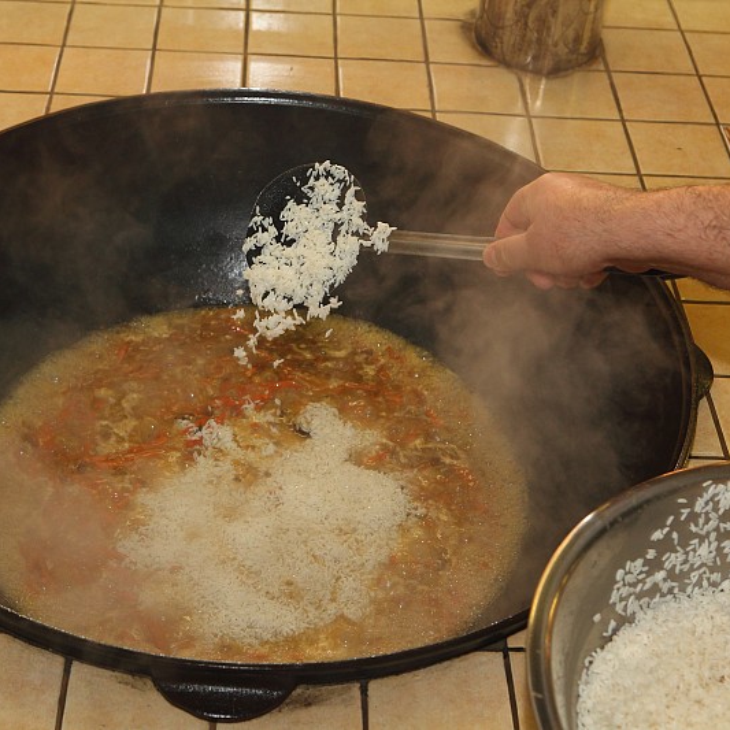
Operator: Tell me how far into the scene the black cast iron cauldron at (x=180, y=248) sits, measured from the camera.
Robot: Approx. 1.43 m.
Operator: depth of the ladle handle at (x=474, y=251)
Robot: Approx. 1.20 m.
Operator: What's the z-distance of the point at (x=675, y=77) from the camera?
Robot: Approx. 1.58 m.
